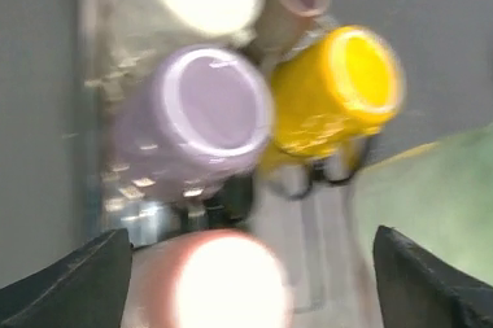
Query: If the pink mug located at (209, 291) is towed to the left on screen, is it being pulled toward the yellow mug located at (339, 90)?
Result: No.
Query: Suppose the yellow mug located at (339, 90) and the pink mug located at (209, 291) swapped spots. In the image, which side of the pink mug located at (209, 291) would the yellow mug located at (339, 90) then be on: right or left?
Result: Left.
